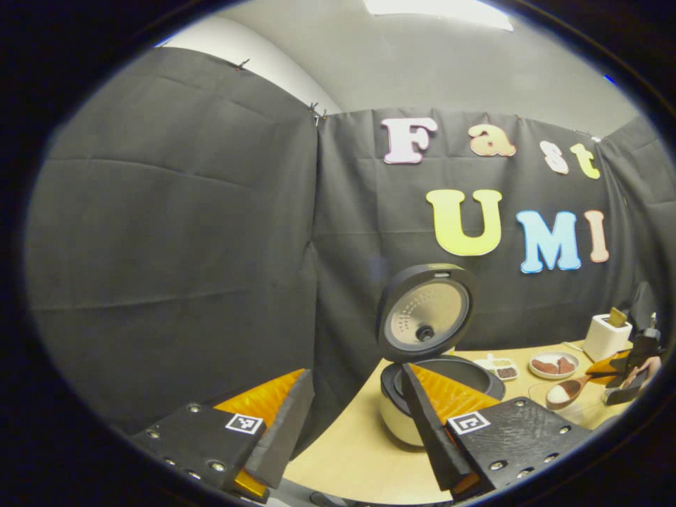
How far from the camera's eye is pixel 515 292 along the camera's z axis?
738mm

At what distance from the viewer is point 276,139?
0.893 m

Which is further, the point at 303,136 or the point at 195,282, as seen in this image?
the point at 303,136

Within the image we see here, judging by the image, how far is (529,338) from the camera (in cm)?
67.4

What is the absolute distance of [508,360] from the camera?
0.587 metres

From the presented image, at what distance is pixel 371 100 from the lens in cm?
239.9

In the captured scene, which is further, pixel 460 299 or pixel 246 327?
pixel 246 327

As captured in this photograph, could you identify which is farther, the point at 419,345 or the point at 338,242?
the point at 338,242

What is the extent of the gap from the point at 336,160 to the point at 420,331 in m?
1.023

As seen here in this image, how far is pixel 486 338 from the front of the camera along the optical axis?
0.772 meters

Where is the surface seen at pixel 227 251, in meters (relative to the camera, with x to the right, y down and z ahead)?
(-0.360, -0.009, 0.668)

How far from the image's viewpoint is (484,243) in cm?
82.0

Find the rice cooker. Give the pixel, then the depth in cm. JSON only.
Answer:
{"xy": [399, 413], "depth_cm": 31.3}

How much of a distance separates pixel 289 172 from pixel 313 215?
0.908 feet

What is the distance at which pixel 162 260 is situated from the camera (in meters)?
0.465

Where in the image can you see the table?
(358, 458)

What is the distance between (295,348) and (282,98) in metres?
1.410

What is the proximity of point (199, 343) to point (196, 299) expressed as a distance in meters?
0.149

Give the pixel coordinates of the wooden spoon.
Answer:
(568, 389)

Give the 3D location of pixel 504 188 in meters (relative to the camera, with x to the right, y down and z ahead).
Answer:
(0.772, -0.352, 0.802)
